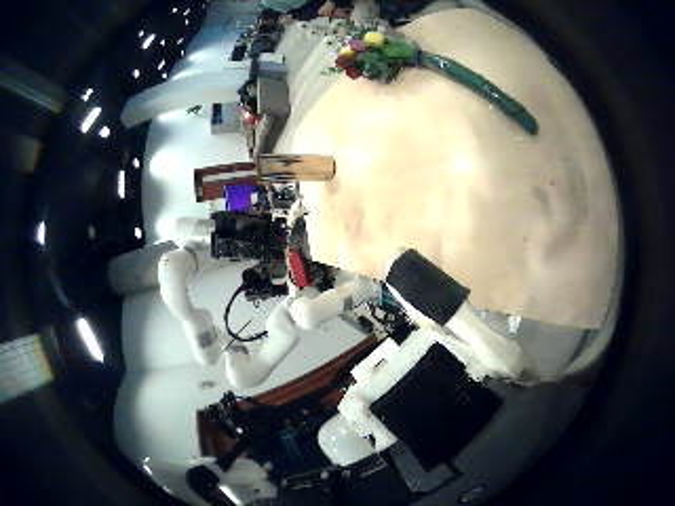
Camera-to-point <298, 306> range, in m?
About 0.490 metres
depth check: point <209, 135> vs point <199, 325>, which is farther
Point <209, 135>
Find the real distance, not the image one, between point <209, 135> and point <298, 306>. Answer in m.
About 4.943 metres
